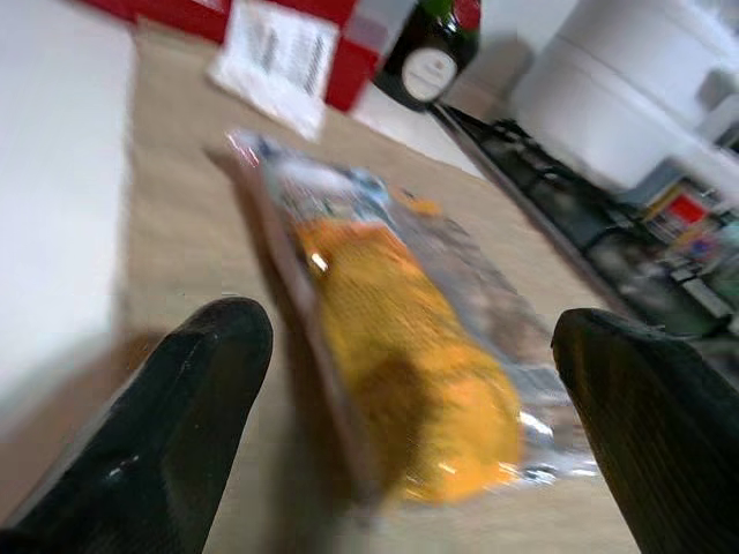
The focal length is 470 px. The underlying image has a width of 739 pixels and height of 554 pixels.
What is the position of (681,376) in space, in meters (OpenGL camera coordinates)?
(0.044, -0.014, -0.066)

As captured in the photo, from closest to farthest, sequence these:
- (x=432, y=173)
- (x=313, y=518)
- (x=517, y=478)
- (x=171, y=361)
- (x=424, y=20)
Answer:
1. (x=171, y=361)
2. (x=313, y=518)
3. (x=517, y=478)
4. (x=432, y=173)
5. (x=424, y=20)

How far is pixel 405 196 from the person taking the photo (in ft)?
0.769

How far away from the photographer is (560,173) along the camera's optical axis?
51.9 centimetres

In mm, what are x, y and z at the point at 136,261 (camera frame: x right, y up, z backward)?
(-71, 5, -140)

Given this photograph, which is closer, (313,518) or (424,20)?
(313,518)

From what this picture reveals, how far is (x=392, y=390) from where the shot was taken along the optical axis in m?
0.120

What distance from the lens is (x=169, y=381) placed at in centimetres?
6.5

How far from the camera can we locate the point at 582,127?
464mm

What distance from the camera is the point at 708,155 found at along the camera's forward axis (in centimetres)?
48.0

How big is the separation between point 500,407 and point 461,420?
0.054 ft

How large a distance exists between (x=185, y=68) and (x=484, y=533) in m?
0.258

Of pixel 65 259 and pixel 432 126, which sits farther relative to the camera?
pixel 432 126

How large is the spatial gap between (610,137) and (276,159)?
1.309 ft

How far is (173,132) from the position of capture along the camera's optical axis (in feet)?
0.673

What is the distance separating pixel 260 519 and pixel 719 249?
0.763 meters

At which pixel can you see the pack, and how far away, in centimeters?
[405, 346], 12.7 centimeters

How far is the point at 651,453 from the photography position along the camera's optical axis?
2.69 inches
